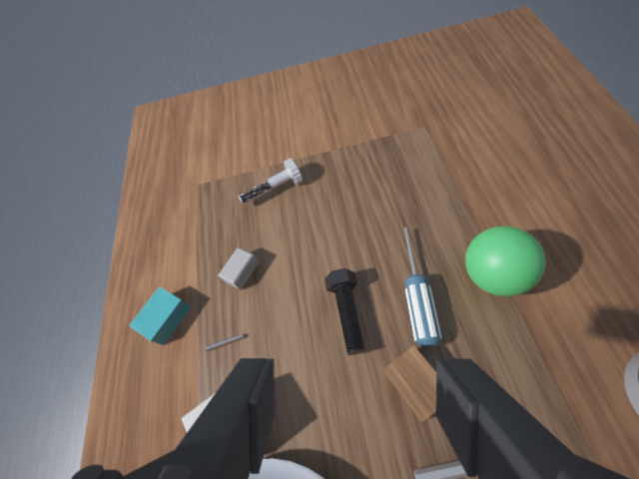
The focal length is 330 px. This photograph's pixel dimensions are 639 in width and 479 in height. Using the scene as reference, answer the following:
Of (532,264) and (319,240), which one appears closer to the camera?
(532,264)

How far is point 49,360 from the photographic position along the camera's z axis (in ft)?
3.63

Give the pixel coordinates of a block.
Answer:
[414,382]

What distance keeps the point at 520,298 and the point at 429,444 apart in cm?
14.0

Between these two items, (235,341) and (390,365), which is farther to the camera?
(235,341)

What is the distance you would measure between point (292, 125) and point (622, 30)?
6.000 ft

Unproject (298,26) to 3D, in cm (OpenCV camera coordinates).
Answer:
(-11.7, -116.0, 181.9)

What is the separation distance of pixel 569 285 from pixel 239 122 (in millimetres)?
407

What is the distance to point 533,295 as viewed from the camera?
284 millimetres

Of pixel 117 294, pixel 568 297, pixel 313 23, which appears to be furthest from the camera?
pixel 313 23

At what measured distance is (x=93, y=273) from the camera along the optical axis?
49.02 inches

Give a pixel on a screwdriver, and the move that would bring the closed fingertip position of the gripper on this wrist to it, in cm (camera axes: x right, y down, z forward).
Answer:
(421,306), offset (7.2, 0.8, 16.6)

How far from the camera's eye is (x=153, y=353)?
310 millimetres

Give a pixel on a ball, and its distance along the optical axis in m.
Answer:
[505, 260], 0.247 m

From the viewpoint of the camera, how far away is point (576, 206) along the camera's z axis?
316mm

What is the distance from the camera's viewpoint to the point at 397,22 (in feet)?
5.58

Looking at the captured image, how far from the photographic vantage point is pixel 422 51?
456mm

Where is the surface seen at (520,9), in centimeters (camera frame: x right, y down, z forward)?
(28.1, -32.2, 46.7)

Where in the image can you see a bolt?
(346,307)

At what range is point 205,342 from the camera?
0.31 metres

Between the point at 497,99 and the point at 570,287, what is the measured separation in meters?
0.23
